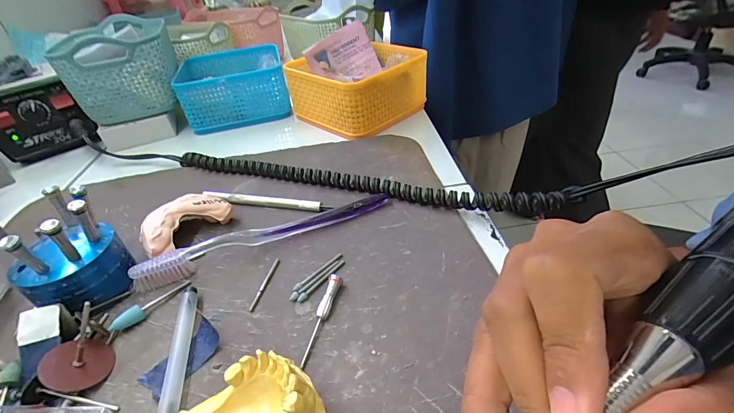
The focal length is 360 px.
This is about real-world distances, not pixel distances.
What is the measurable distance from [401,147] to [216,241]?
204 mm

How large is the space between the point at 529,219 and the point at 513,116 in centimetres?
55.0

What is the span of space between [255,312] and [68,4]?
0.778 metres

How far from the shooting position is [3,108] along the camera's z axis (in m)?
0.395

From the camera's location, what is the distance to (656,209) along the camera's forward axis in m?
1.407

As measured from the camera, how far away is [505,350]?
11.7 cm

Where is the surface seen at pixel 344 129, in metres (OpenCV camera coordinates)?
(-0.025, -0.084, 0.398)

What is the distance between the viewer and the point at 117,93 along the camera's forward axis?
403 millimetres

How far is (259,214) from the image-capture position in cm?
30.9

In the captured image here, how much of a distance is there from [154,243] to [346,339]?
6.08 inches

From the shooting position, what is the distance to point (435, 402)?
17.3 cm

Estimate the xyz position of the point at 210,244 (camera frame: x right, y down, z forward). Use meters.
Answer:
(-0.110, 0.027, 0.255)

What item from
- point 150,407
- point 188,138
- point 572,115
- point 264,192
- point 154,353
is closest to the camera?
point 150,407

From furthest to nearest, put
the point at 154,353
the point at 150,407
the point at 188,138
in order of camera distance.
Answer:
the point at 188,138, the point at 154,353, the point at 150,407

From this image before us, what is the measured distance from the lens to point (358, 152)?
37.3 centimetres

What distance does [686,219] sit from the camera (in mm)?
1391

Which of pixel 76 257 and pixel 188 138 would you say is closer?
pixel 76 257

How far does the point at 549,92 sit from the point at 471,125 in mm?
214

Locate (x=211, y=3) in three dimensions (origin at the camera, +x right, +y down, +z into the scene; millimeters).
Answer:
(-469, -612, 1097)

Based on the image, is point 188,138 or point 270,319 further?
point 188,138

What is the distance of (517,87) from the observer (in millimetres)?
923

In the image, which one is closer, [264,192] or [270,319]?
[270,319]

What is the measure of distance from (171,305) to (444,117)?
0.869m
